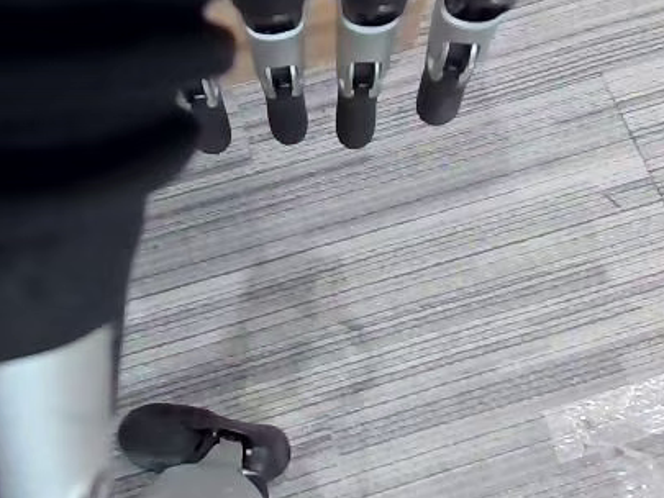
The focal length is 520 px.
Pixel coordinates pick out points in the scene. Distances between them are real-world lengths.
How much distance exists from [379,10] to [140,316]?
0.51 m

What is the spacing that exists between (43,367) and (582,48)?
2.278 ft

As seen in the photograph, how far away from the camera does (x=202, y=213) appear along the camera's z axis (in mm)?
579

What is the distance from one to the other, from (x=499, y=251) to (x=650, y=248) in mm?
152

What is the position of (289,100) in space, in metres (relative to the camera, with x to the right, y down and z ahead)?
(-0.015, -0.051, 0.175)

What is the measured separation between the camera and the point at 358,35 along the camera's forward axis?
0.492 ft

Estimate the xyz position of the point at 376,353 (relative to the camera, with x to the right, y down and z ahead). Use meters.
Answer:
(0.046, 0.110, 0.563)

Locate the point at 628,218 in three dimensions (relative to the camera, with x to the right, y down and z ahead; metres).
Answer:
(0.317, -0.034, 0.590)

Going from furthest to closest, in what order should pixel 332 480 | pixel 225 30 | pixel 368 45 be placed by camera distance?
pixel 332 480 > pixel 368 45 > pixel 225 30

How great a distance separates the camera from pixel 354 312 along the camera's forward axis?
0.57m

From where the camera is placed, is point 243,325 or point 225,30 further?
point 243,325

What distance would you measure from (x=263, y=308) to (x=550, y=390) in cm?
30.5

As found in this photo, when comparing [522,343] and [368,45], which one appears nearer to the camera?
[368,45]

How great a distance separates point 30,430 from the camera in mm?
106

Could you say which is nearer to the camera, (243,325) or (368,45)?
(368,45)

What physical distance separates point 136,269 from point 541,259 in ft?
1.45

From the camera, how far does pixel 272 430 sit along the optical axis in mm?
521

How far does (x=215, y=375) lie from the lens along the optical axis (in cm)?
54.6

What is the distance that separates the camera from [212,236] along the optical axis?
574 millimetres

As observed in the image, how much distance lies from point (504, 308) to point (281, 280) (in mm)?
240

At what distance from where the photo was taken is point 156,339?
0.55 metres

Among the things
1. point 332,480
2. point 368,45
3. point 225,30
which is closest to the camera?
point 225,30

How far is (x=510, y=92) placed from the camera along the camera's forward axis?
2.059 ft
